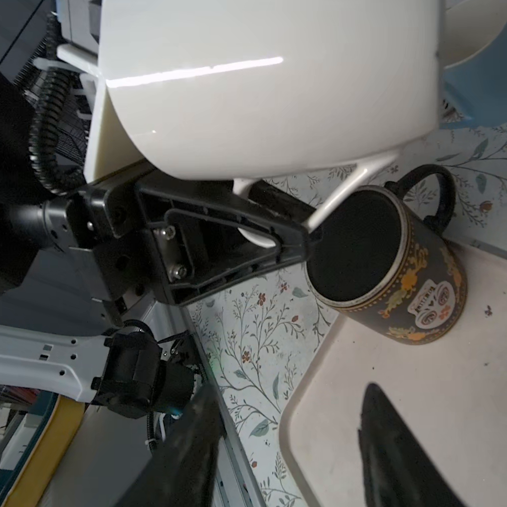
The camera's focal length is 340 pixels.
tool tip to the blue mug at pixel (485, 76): 32 centimeters
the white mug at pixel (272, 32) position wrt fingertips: Left by 0 centimeters / up by 9 centimeters / forward by 4 centimeters
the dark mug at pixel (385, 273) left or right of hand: Right
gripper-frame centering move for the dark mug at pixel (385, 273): Right by 7 centimeters / down by 6 centimeters
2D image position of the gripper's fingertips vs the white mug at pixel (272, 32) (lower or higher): Lower
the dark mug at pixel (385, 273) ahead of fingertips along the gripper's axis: 13 centimeters
